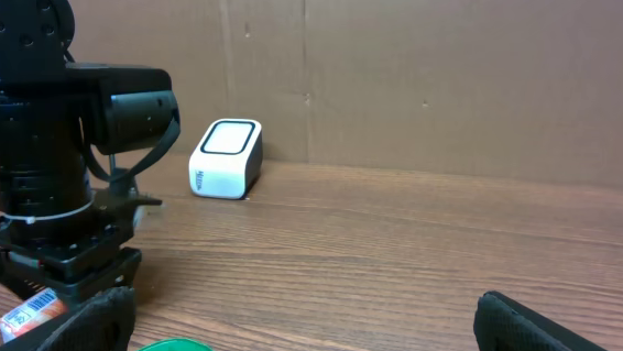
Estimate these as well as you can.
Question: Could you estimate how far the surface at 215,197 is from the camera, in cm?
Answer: About 54.1 cm

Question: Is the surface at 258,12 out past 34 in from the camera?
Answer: Nope

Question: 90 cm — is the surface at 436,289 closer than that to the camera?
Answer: Yep

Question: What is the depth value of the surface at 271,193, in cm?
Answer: About 55.4 cm

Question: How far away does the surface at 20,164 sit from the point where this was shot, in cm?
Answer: About 23.0 cm

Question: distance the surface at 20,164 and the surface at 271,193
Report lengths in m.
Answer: About 0.351 m

